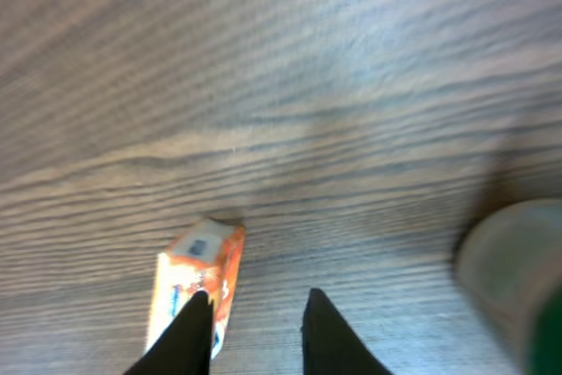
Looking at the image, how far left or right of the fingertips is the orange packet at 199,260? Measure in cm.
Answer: Left by 1.9 cm.
